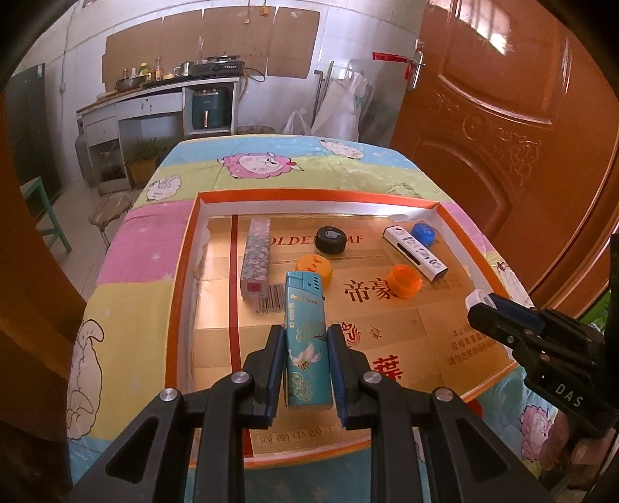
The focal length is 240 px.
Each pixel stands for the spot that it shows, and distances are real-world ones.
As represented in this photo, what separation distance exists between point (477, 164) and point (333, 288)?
0.66 metres

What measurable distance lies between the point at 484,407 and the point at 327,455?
0.489 ft

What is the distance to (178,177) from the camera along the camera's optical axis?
296mm

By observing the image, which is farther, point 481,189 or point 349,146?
point 481,189

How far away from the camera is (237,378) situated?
7.8 cm

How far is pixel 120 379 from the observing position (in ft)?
0.37

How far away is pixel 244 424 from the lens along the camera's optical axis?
0.218 feet

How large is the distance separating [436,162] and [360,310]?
0.77 m

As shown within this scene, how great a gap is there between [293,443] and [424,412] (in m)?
0.09

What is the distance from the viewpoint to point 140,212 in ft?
0.75

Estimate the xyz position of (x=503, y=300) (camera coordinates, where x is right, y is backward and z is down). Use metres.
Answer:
(0.155, -0.140, 0.024)

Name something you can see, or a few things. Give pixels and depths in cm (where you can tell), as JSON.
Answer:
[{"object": "black round cap", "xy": [331, 239], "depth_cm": 21.5}, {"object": "orange-rimmed cardboard tray", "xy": [182, 271], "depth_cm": 15.5}, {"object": "patterned grey rectangular block", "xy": [253, 259], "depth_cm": 17.4}, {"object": "teal plastic lighter", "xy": [306, 341], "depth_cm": 11.6}, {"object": "solid orange bottle cap", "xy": [318, 267]}]

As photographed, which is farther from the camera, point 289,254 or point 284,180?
point 284,180

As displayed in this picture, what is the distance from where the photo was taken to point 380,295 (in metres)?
0.19

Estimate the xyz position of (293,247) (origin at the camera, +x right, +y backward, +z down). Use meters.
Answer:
(-0.013, -0.220, -0.021)

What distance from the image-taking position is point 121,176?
128.0cm

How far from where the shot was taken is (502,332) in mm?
110

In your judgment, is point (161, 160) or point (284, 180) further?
point (161, 160)
